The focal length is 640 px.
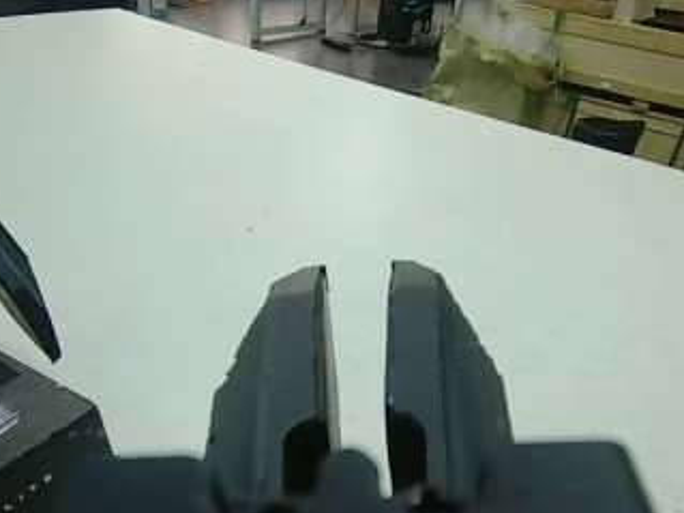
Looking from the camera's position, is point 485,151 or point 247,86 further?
point 247,86

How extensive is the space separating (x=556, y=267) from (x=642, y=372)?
106 mm

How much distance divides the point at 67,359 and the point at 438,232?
0.792 feet

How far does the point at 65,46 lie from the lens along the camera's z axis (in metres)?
0.803

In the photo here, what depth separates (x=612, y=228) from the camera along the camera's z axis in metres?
0.459

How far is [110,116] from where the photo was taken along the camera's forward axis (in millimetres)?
574

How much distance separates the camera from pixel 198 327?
1.001 feet

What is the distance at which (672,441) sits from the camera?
10.20 inches

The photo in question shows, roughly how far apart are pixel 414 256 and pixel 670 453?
7.20 inches

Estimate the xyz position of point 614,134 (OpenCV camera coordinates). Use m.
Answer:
(1.117, -0.499, 2.616)

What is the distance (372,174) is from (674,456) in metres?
0.316

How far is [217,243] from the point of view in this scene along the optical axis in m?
0.382

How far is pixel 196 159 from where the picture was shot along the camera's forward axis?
503mm

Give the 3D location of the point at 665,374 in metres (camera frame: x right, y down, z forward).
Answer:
(0.158, 0.057, 0.301)

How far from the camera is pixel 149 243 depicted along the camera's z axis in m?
0.375

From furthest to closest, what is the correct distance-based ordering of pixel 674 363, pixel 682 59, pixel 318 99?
pixel 682 59 → pixel 318 99 → pixel 674 363

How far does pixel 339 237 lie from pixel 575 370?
0.558 ft

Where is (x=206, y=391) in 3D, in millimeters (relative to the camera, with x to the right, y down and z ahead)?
(-57, 57, 265)

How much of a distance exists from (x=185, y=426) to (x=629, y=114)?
9.554ft

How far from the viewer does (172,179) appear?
1.527ft

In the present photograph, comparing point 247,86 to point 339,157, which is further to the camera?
point 247,86

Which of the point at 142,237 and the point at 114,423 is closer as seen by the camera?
the point at 114,423

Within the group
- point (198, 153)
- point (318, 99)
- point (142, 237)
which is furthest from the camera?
point (318, 99)
